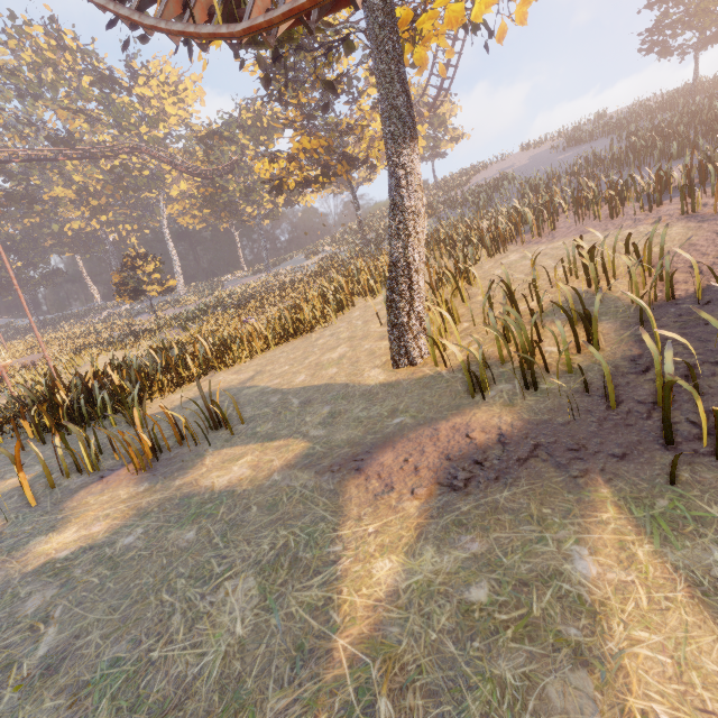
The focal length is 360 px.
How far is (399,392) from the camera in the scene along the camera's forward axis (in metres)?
6.52

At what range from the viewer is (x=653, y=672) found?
2094mm

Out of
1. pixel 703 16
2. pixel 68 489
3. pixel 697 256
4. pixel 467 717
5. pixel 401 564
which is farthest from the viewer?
pixel 703 16

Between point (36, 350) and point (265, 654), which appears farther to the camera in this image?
point (36, 350)

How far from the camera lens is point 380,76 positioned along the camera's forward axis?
620cm

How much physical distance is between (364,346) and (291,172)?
22.3 metres

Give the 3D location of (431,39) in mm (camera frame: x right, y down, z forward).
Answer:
(2151, -9488, 10672)

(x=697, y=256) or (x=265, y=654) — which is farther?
(x=697, y=256)

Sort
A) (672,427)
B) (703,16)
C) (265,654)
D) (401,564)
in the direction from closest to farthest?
(265,654) → (401,564) → (672,427) → (703,16)

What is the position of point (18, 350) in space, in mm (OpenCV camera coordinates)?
(-34233, -846, 36094)

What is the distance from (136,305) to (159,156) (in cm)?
3110

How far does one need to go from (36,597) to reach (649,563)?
584 cm

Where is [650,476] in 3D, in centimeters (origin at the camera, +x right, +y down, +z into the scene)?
(270, 109, 333)

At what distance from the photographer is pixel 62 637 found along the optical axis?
3.26 m

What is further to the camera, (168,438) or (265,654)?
(168,438)

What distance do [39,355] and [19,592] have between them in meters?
39.0

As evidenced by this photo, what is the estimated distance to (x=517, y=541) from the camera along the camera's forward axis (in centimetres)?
312

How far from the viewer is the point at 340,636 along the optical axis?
8.86 ft

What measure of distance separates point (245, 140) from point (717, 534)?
168 ft

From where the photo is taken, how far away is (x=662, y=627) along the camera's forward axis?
229 centimetres

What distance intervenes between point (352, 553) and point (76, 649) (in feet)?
8.17

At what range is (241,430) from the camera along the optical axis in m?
7.13

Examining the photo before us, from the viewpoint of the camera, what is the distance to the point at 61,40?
1971 inches
